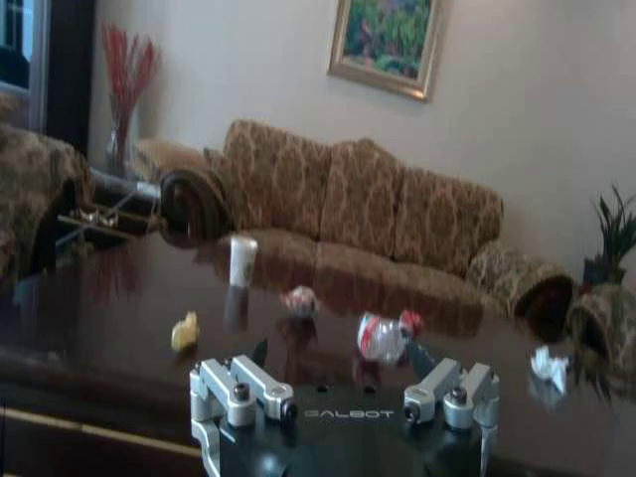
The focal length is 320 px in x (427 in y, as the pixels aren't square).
Point x=295, y=45 and the cup seen at x=241, y=261: which of them is farther from the lens?
Answer: point x=295, y=45
Checking: how far is point x=380, y=310 from my camera right now (m)? Round it. Digits only.
Answer: 1.0
How far is point x=275, y=260 located from the cup seen at x=241, y=261 (m)? Round it. Digits only.
Answer: 0.3
